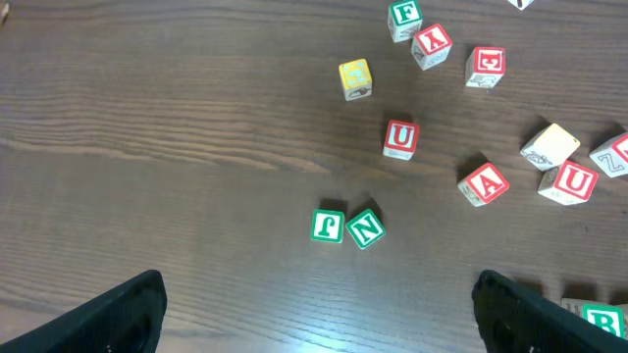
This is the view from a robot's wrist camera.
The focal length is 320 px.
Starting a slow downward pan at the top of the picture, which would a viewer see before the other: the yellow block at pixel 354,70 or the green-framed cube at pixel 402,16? the green-framed cube
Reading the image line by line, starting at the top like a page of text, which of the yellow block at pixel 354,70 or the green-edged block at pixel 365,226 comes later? the green-edged block
